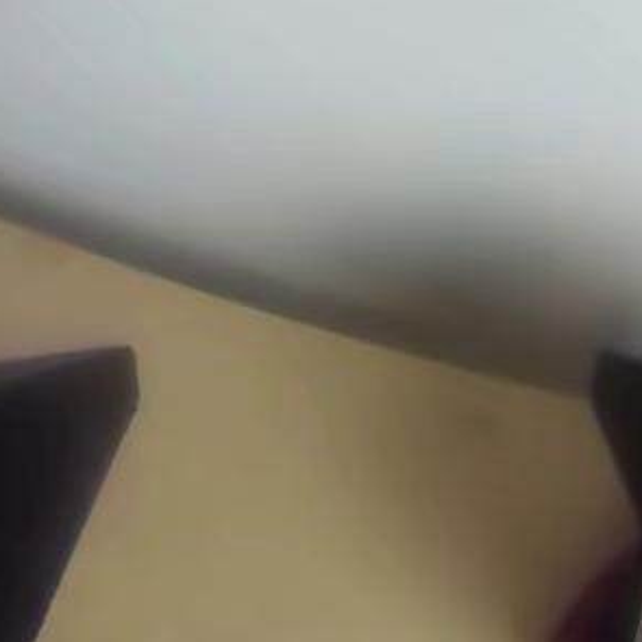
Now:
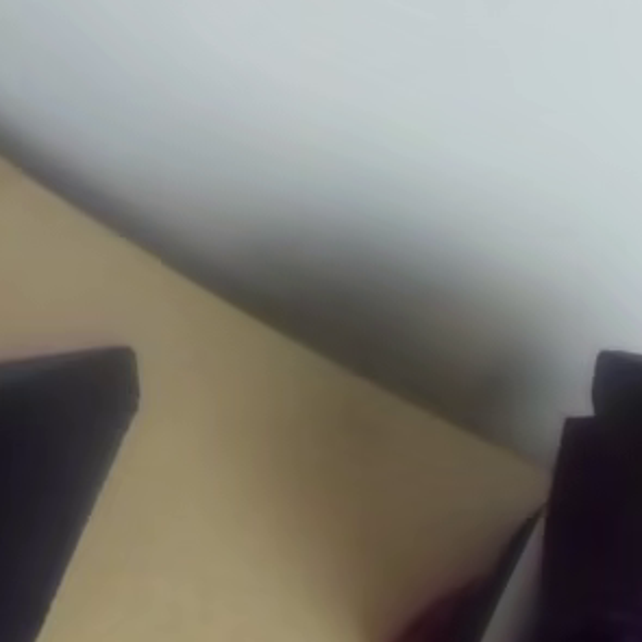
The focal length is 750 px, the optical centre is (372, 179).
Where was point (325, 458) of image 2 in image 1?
[439, 462]
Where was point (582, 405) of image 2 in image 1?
out of view
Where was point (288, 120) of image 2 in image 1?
[324, 120]
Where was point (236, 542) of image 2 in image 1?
[362, 575]
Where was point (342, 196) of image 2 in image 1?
[400, 184]
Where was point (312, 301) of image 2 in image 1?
[397, 296]
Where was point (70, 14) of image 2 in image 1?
[78, 69]
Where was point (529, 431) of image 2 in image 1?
out of view
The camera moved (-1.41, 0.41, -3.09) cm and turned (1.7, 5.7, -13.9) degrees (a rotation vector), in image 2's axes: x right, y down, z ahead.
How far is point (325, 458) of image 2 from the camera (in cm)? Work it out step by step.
In image 1: (439, 462)
Lens distortion: too large to triangulate
Depth by eye ≈ 42.0 cm
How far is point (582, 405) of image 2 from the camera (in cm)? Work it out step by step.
In image 1: out of view, so can't triangulate
Depth by eye ≈ 61.2 cm
